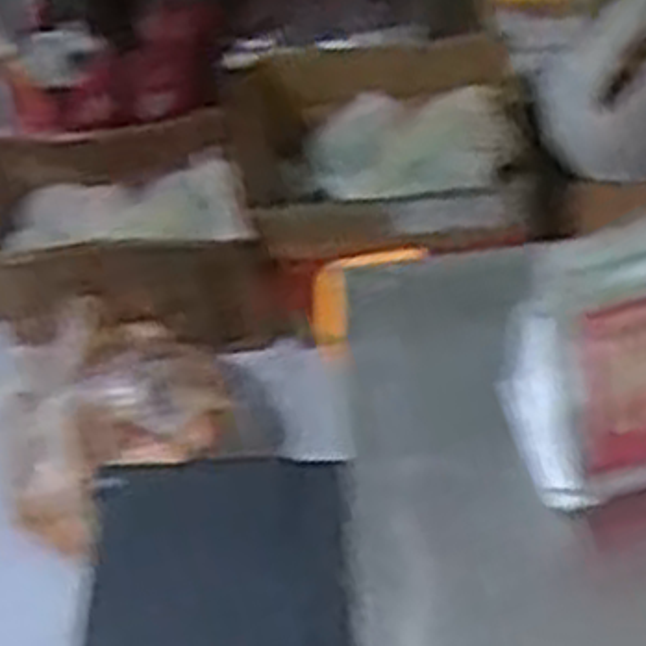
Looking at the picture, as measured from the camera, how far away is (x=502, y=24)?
1.771 m

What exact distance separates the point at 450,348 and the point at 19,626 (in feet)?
3.178

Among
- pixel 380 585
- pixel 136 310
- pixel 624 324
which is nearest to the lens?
pixel 624 324

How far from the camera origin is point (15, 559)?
1.647m

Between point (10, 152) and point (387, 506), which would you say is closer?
point (387, 506)

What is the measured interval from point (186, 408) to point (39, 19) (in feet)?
1.889

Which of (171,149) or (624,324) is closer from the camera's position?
(624,324)

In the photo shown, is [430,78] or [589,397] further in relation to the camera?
[430,78]

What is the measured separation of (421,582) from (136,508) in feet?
1.931

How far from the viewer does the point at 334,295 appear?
79.2cm

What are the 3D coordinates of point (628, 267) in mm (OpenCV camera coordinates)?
(128, -23, 600)

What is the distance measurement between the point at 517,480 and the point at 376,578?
0.279 ft

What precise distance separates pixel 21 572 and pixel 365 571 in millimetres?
1019

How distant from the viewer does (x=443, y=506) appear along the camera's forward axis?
709 mm

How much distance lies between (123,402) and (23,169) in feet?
1.321

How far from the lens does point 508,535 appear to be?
70.6 cm

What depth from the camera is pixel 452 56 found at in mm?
1606

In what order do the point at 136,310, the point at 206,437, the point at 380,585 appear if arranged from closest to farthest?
the point at 380,585
the point at 206,437
the point at 136,310

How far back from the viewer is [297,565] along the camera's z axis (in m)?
1.190

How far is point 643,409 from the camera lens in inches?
25.97

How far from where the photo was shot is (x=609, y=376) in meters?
0.635

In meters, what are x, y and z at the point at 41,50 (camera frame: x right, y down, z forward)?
(-0.352, -0.341, 1.878)

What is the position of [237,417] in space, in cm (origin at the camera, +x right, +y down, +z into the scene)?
(-8.7, 9.8, 149.9)
